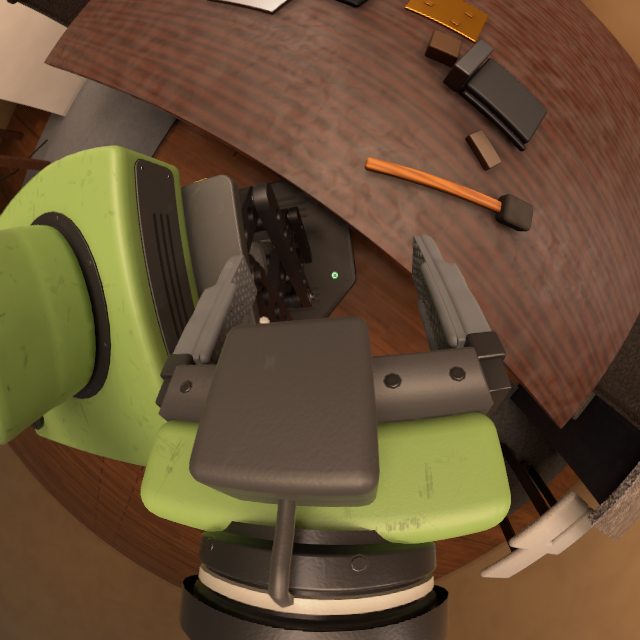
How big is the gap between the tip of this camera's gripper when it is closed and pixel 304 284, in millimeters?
489

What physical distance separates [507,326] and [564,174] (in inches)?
12.12

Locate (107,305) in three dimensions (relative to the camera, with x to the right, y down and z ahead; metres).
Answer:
(-0.132, -0.009, 0.136)

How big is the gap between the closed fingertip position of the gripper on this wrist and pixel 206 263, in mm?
116

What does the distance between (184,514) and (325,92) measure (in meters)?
0.467

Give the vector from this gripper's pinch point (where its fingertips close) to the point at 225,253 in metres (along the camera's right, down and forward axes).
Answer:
(-0.082, -0.022, 0.055)

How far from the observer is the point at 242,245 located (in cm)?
21.0

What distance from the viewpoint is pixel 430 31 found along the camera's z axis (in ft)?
0.838

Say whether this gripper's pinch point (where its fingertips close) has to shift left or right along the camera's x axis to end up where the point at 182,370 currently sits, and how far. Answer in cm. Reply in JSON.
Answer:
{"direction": "left", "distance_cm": 5.1}

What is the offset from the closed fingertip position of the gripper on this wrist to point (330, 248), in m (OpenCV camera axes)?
(0.028, -0.198, 0.712)

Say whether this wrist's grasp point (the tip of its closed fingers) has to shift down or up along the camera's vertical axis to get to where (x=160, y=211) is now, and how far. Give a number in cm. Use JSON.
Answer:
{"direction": "up", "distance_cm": 4.2}

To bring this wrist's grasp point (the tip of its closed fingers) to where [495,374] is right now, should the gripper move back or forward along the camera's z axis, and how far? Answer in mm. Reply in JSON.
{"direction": "back", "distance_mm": 82}

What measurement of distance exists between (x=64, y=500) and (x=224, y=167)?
5.105 metres

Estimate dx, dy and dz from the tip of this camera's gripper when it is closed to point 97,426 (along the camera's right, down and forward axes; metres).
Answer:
(-0.194, 0.122, 0.013)

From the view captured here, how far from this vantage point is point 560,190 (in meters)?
0.314

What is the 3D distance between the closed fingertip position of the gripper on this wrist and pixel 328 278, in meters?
0.746

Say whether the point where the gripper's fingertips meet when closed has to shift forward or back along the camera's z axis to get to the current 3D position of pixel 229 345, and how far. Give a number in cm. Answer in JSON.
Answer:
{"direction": "back", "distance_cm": 9.9}

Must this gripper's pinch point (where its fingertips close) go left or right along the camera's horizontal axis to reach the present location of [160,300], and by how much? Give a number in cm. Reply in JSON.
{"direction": "left", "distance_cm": 10.7}

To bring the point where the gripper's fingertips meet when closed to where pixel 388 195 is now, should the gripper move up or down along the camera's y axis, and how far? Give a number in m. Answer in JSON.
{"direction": "up", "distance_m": 0.142}

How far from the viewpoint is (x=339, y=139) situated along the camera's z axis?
1.094 feet
